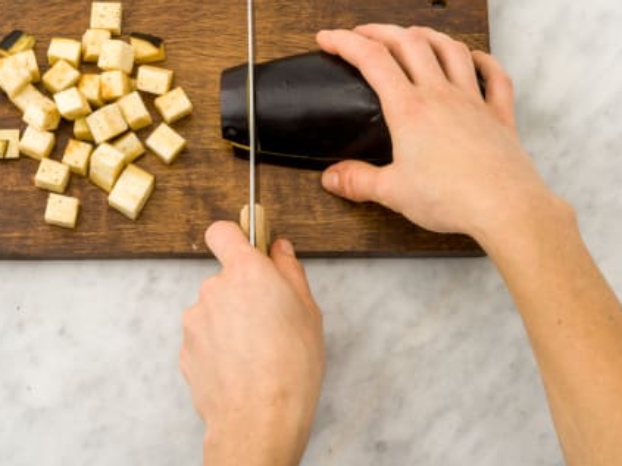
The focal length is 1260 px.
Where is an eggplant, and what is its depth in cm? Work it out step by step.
Position in the image: (306, 112)
Opposite edges: (219, 96), (385, 127)
Apparent size = sqrt((385 - 219)**2 + (127 - 96)**2) = 169 px
Physical size ~ 12.1 cm
Distance = focal length * physical size / apparent size = 1260 * 12.1 / 169 = 90.2 cm
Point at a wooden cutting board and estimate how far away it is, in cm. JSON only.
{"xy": [196, 63], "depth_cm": 97.0}
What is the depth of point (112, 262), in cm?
96.9
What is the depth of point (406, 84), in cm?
88.6
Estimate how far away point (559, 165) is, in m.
1.007
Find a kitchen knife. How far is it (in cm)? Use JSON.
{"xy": [253, 216], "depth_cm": 85.5}
